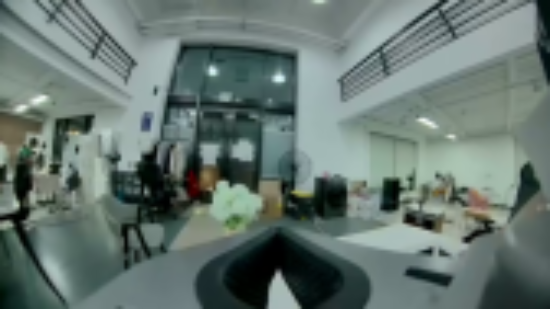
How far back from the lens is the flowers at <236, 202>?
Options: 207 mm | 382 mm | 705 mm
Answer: 382 mm
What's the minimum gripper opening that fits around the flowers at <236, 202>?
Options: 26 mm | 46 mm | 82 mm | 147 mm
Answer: 147 mm
